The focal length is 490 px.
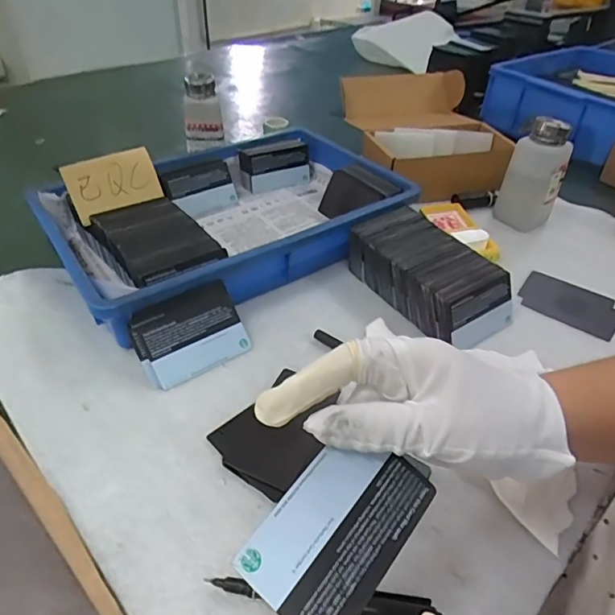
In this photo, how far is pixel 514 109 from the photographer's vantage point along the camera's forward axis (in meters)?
0.809

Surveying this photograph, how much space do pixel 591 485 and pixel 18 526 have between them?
14.91 inches

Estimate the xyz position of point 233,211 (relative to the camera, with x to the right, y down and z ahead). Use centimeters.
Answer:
(-9.3, -12.1, 61.0)

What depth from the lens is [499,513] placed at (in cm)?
31.9

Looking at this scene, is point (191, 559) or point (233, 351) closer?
point (191, 559)

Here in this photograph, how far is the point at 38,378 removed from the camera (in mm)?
395

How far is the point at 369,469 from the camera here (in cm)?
22.5

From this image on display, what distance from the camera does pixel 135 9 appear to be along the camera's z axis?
54.18 inches

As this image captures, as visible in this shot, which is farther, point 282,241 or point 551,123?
point 551,123

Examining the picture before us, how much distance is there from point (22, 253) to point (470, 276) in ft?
1.510

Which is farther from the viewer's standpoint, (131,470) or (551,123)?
(551,123)

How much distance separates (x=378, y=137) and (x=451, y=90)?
0.178 metres

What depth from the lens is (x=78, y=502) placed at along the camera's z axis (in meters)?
0.321

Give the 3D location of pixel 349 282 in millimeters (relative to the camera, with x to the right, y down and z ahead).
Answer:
(45, -26, 518)

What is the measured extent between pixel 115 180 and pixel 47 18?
125.6 centimetres

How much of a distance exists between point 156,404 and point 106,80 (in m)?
0.880

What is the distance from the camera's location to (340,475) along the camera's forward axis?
222 mm

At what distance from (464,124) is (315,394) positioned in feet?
1.942

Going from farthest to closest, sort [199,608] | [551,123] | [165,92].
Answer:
[165,92] → [551,123] → [199,608]

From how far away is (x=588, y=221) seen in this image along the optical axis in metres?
0.604

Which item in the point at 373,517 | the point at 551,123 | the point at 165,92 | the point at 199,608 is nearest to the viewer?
the point at 373,517

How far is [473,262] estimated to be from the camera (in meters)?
0.460

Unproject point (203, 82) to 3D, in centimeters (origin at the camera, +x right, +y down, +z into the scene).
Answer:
(-13.5, -29.2, 63.1)
